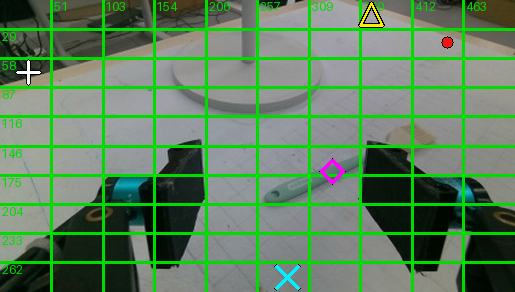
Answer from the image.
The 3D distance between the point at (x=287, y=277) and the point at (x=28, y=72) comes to 193.1cm.
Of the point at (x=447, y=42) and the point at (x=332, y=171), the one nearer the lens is the point at (x=332, y=171).
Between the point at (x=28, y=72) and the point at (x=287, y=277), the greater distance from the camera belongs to the point at (x=28, y=72).
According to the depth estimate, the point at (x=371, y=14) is 56.4cm from the camera.
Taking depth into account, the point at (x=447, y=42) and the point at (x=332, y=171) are 42.3cm apart.
